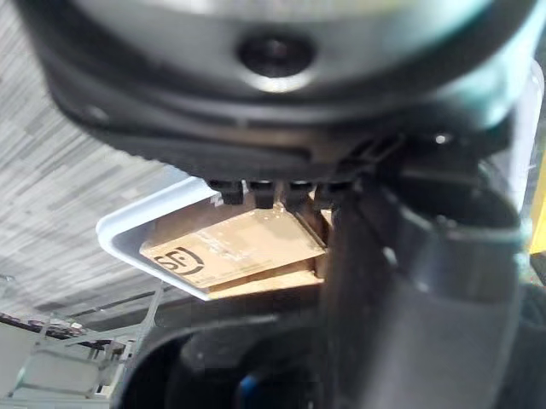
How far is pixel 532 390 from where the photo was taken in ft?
0.24

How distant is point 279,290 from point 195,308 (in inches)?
1.25

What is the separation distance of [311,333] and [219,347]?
0.121 feet

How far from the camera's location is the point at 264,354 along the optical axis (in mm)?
91

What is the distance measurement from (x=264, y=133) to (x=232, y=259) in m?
0.34

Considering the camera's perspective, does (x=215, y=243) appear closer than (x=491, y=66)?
No

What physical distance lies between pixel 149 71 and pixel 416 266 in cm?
5.7

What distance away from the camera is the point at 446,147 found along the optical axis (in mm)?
51

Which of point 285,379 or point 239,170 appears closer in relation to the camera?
point 239,170

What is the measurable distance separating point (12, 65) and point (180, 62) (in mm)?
1105

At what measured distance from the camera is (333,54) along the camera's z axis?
4.4 cm

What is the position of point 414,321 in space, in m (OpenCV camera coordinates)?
(0.022, 0.018, 0.043)

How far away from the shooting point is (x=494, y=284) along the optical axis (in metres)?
0.04

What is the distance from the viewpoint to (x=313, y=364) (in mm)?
73

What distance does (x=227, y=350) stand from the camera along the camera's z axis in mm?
93

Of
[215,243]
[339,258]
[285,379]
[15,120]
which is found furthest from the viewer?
[15,120]

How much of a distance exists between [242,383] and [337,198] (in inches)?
3.16

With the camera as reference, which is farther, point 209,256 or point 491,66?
point 209,256

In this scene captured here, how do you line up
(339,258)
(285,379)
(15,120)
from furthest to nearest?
(15,120) > (285,379) > (339,258)

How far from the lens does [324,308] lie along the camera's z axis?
6.9 cm

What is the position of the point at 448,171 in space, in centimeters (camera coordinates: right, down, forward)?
(3.2, -0.9, 4.9)

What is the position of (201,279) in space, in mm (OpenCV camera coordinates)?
(-133, 101, 409)

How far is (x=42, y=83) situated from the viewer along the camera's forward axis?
0.76m
